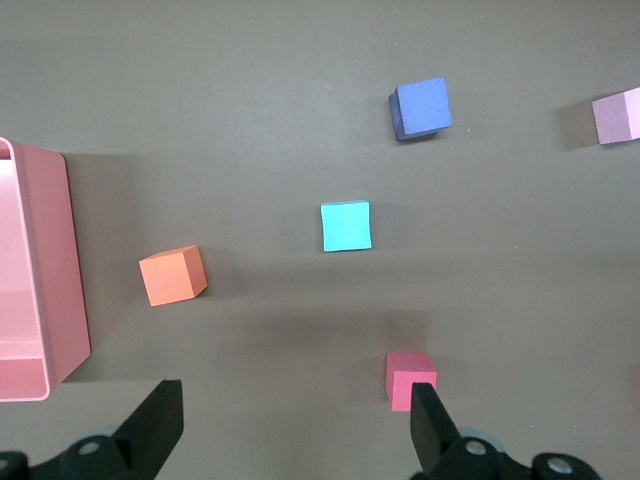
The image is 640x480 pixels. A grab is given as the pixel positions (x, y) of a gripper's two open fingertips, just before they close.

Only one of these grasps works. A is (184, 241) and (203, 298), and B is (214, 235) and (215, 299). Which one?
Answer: A

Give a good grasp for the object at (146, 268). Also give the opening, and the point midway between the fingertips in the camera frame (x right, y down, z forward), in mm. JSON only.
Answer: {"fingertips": [[172, 243], [178, 303]], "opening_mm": 85, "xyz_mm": [-202, 40, 528]}

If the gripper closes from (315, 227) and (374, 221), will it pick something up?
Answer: Yes

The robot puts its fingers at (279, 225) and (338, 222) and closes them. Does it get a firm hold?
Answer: No

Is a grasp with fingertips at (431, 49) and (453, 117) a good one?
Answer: No

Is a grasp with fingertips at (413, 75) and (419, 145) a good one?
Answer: Yes

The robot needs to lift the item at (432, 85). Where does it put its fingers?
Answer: [[414, 80], [421, 141]]

